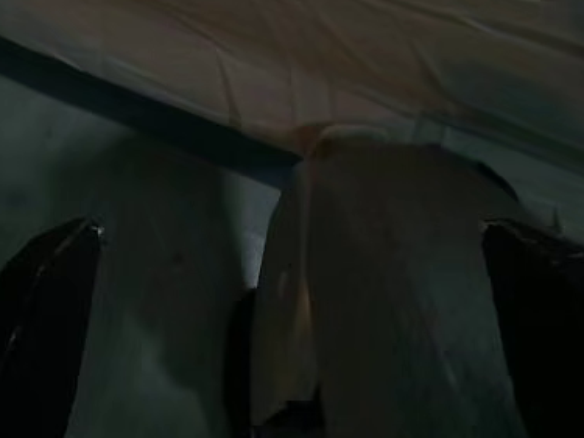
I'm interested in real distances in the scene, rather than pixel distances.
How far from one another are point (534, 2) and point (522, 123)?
0.068 m

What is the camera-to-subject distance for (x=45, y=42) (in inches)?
13.64

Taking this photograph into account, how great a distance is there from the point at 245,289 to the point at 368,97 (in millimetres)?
307

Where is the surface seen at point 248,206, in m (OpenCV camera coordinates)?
(-0.038, -0.011, 0.554)

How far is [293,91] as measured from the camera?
11.34 inches

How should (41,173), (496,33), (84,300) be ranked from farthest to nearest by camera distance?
(41,173)
(496,33)
(84,300)

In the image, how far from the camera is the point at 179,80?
324 mm

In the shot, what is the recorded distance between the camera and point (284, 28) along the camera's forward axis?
0.814 feet

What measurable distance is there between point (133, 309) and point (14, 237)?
113 millimetres

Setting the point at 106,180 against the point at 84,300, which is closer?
the point at 84,300

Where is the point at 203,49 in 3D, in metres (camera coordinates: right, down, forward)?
(-0.041, -0.079, 0.288)

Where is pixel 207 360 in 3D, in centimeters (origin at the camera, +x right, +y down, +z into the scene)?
(-7.0, 11.7, 53.1)

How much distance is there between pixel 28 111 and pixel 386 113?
0.368 metres

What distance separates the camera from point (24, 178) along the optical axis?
0.514 m

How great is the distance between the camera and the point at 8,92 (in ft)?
1.711

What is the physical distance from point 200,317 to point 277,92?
0.287 metres

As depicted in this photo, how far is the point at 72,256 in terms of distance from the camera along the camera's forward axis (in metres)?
0.095

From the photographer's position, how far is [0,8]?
0.329m

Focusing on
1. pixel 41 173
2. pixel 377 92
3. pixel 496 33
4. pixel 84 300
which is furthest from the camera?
pixel 41 173

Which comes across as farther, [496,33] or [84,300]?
[496,33]

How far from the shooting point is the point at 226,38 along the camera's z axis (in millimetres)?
272

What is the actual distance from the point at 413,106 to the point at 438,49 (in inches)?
1.65

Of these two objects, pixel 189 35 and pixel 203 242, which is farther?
pixel 203 242
